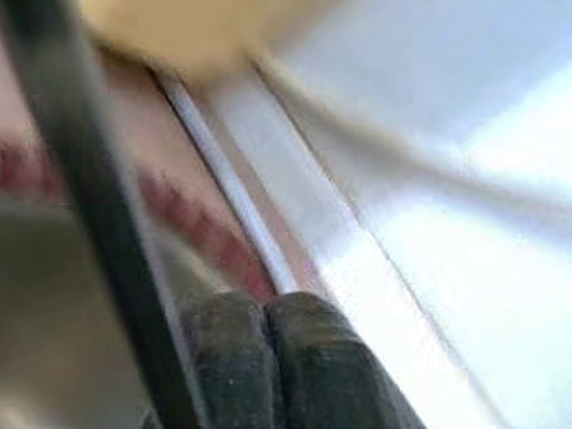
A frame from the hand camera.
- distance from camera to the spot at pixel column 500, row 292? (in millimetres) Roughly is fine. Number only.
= 363
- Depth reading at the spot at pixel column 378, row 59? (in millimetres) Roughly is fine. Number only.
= 390
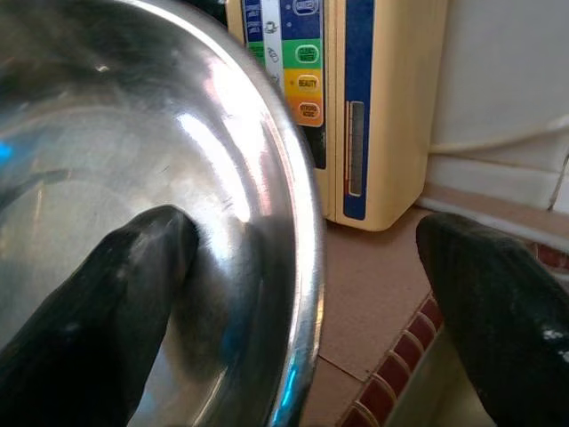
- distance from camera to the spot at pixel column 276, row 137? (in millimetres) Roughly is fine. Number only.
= 86
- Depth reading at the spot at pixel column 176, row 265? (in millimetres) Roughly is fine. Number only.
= 89
